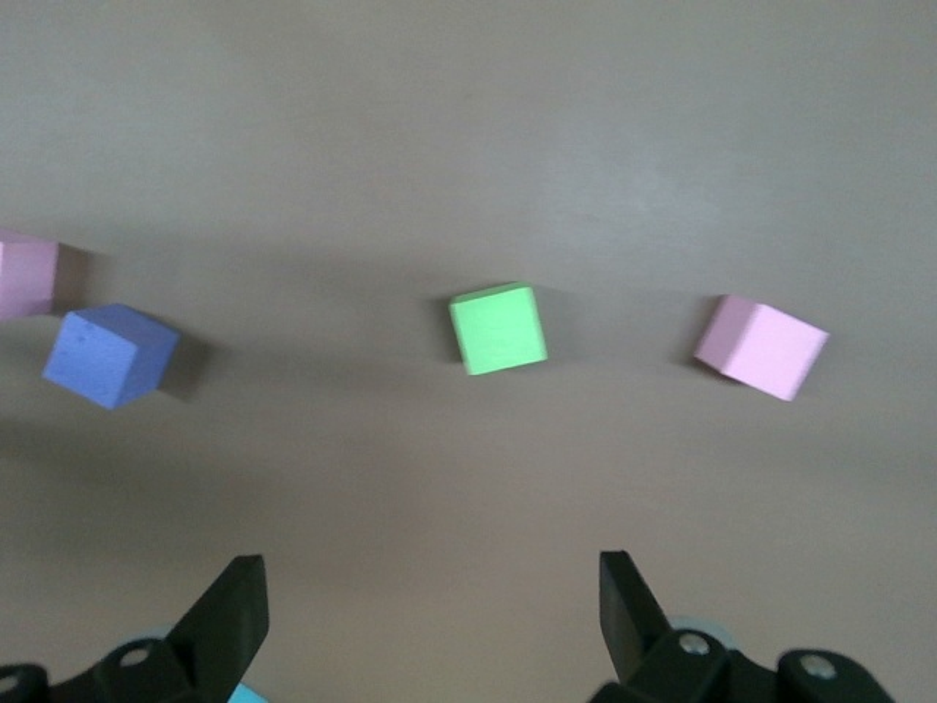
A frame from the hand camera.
**Question:** I'd like to know the width of the green block.
[1] 6 cm [2] 4 cm [3] 9 cm
**Answer:** [1]

